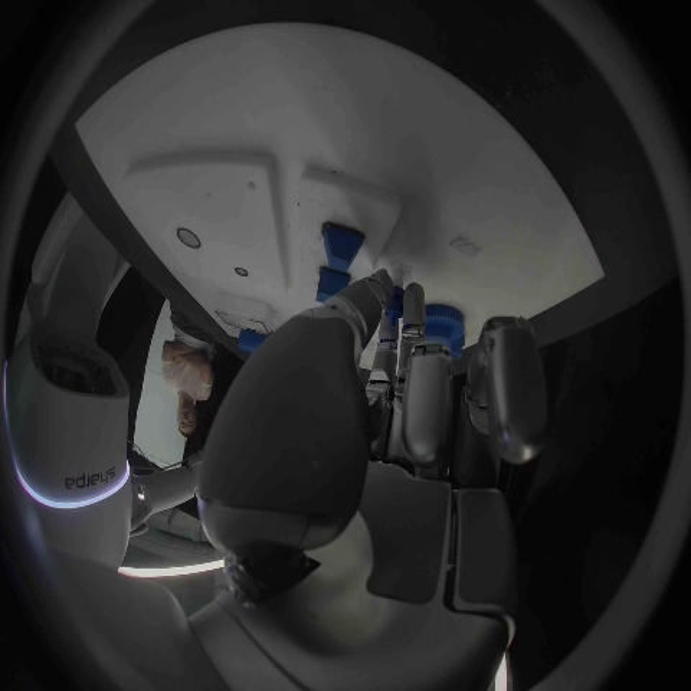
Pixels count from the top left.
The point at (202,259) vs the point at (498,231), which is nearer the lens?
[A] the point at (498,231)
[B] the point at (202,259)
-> A
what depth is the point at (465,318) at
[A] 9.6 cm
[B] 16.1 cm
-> B
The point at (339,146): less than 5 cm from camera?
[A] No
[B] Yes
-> A
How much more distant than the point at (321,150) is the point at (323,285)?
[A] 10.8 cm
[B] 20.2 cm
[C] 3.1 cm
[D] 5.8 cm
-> D
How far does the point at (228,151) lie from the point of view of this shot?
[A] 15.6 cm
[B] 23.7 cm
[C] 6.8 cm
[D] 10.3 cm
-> C
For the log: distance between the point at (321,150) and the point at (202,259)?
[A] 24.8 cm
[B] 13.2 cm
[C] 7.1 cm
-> B
